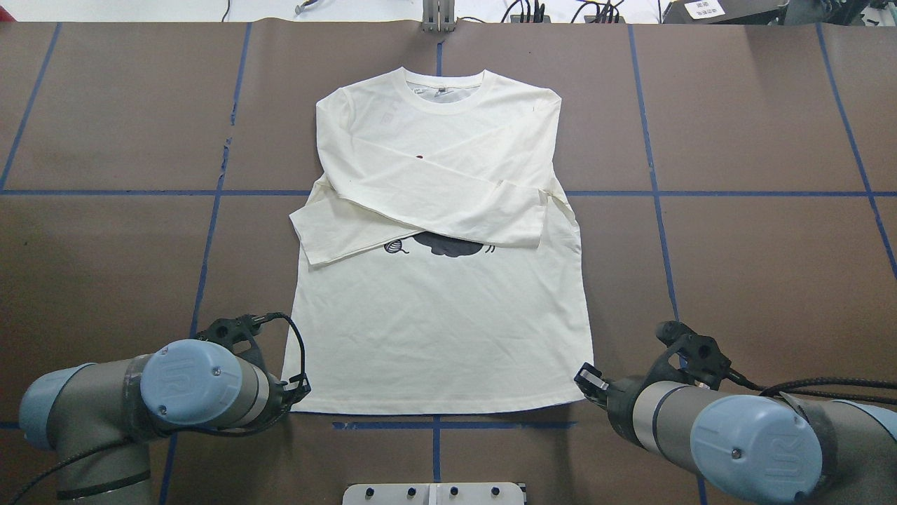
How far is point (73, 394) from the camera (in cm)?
45.2
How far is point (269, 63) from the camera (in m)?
0.987
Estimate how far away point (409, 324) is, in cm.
81.3
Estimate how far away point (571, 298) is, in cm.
81.1
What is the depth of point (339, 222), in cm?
86.7
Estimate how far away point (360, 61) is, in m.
1.005
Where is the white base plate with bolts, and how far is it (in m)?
(474, 493), 0.710 m
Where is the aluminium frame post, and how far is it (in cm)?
(438, 15), 99.0 cm
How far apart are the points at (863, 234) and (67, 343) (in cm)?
137.5
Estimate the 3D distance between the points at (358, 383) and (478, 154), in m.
0.462
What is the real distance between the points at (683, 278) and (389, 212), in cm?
52.4
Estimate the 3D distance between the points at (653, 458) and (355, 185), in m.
0.660
